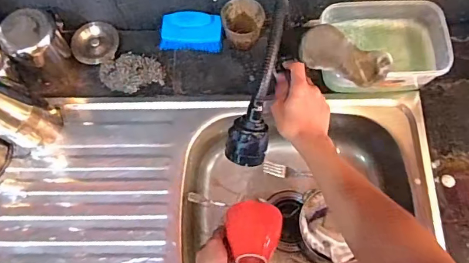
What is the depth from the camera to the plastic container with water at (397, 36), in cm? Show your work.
Opposite edges: (318, 20), (446, 20)
Physical span parallel to the image plane ≈ 21.7 cm
Span in pixels = 446 - 318 = 128 px
Focal length ≈ 420 px
Depth = focal length * physical span / span in pixels = 420 * 21.7 / 128 = 71.2 cm
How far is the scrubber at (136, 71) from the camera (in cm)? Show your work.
Opposite edges: (100, 82), (162, 64)
Physical span parallel to the image plane ≈ 11.2 cm
Span in pixels = sqrt((162 - 100)^2 + (82 - 64)^2) = 65 px
Depth = focal length * physical span / span in pixels = 420 * 11.2 / 65 = 72.4 cm
